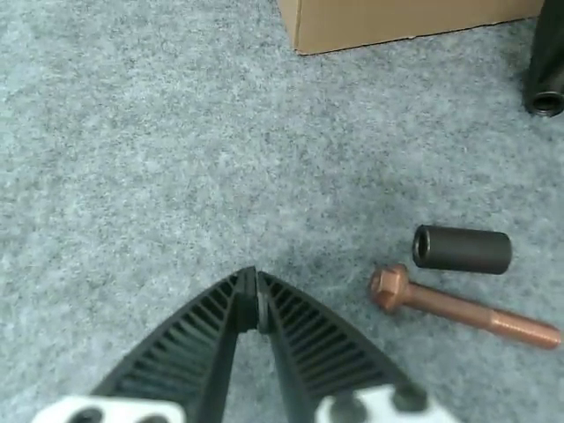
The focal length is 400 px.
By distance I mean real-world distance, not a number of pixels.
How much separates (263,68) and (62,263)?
13.4 cm

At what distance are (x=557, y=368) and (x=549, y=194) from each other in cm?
7.9

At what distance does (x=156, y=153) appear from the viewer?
0.611 feet

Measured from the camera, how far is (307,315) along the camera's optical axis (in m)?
0.110

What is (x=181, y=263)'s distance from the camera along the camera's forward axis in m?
0.166

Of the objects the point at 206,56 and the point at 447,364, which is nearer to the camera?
the point at 447,364

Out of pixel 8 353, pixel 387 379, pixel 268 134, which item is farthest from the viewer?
pixel 268 134

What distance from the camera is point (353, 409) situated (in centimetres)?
7.5

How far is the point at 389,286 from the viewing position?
5.95 inches

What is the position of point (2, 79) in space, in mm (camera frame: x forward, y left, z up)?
(199, 140, 66)

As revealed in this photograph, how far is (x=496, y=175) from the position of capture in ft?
0.624

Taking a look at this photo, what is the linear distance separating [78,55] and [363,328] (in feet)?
0.638

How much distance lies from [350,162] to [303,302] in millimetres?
93

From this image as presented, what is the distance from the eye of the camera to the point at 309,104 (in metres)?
0.203

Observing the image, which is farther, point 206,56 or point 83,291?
point 206,56

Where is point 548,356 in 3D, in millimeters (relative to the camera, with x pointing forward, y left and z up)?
(158, -107, -58)

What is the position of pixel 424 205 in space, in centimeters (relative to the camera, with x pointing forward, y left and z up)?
(18.2, -6.5, 0.3)

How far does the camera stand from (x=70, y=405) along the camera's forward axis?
0.074m

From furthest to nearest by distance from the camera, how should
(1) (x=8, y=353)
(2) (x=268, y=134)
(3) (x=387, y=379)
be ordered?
(2) (x=268, y=134) > (1) (x=8, y=353) > (3) (x=387, y=379)

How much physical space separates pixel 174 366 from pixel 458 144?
0.169m

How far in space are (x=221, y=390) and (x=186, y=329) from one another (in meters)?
0.017

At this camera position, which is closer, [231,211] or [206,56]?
[231,211]

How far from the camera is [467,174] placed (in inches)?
7.46
